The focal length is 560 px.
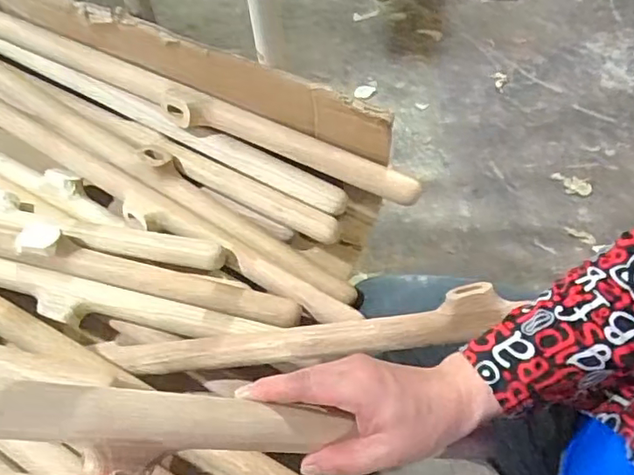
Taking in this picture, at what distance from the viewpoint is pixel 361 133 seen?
56.1 cm

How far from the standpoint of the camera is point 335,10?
3.771 feet

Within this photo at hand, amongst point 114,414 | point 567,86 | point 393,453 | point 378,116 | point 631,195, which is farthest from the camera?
point 567,86

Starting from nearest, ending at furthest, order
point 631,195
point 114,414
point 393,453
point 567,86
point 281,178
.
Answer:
point 114,414 → point 393,453 → point 281,178 → point 631,195 → point 567,86

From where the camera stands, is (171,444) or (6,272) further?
(6,272)

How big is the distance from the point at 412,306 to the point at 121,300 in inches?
11.54

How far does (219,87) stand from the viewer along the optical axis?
1.983ft

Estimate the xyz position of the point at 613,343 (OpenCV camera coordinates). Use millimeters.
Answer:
(191, 69, 362)

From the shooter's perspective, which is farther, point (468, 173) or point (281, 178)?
point (468, 173)

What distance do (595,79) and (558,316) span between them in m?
0.80

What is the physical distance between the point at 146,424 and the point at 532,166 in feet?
2.61

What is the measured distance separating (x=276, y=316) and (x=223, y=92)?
9.79 inches

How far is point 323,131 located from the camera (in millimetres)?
587

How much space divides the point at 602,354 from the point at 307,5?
98.0 cm

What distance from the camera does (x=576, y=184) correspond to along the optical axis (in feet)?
2.95

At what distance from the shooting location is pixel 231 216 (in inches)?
24.93

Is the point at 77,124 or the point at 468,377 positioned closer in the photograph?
the point at 468,377

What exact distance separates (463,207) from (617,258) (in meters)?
0.52

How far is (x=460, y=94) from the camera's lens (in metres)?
1.02

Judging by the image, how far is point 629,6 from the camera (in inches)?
43.78

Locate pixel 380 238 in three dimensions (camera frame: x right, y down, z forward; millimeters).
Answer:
(98, 2, 860)

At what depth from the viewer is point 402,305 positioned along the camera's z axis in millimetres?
577

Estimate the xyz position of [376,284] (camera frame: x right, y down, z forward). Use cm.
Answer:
(6.6, 5.2, 61.9)
